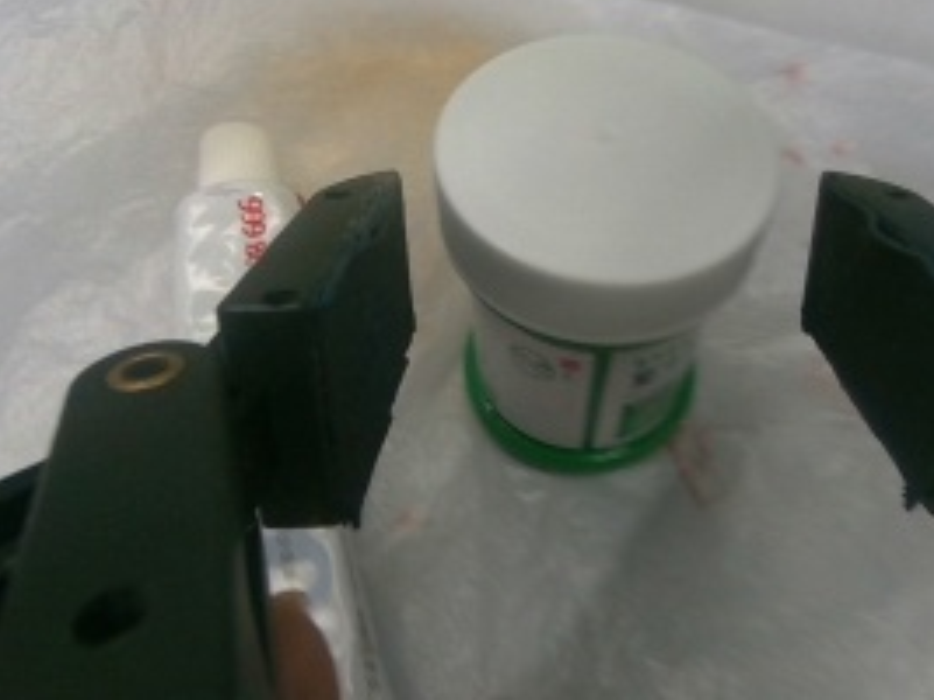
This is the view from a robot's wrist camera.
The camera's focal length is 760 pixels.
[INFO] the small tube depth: 0.12 m
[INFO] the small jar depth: 0.08 m
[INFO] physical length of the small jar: 0.06 m
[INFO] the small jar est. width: 0.03 m
